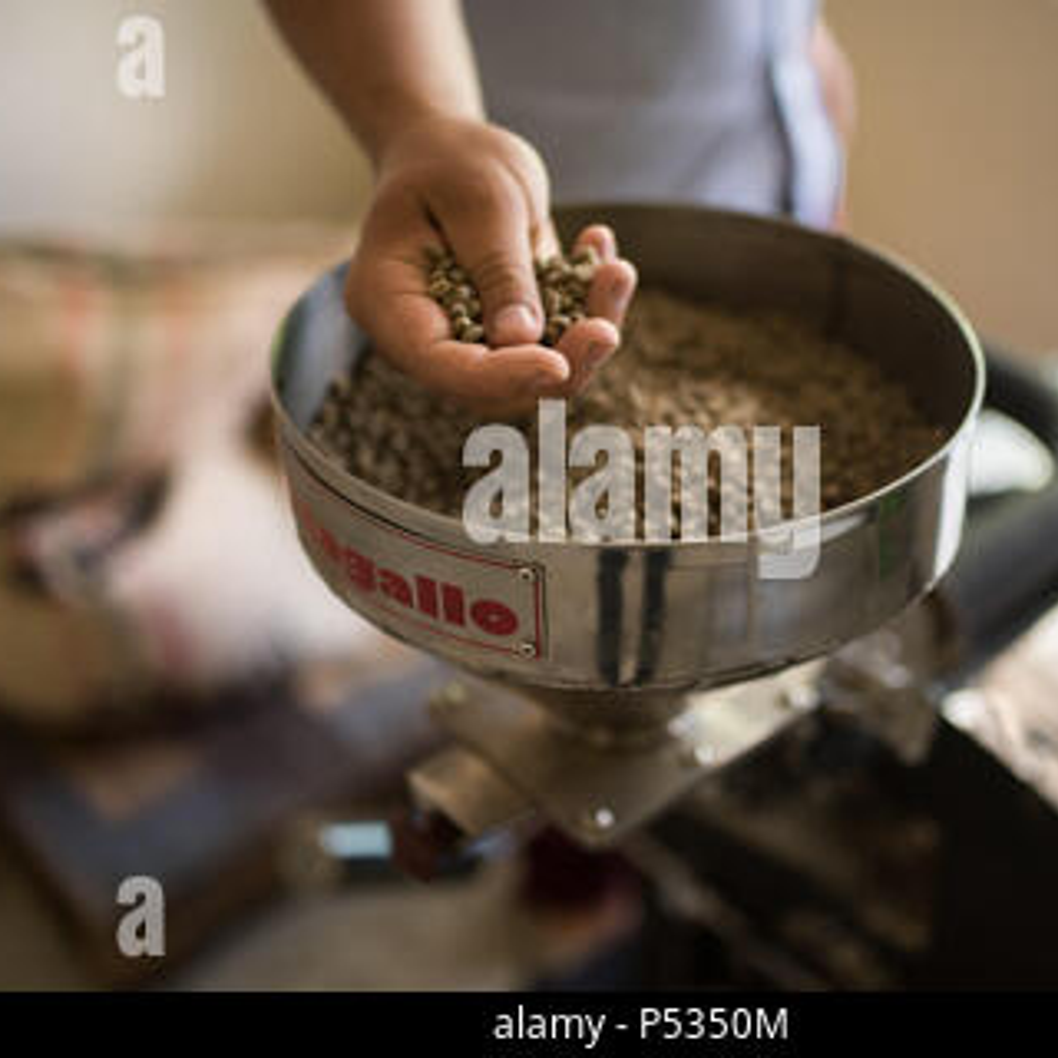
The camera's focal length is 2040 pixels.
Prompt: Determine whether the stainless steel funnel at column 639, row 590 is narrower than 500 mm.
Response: Yes.

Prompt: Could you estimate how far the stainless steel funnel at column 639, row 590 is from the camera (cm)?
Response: Depth: 91.9 cm.

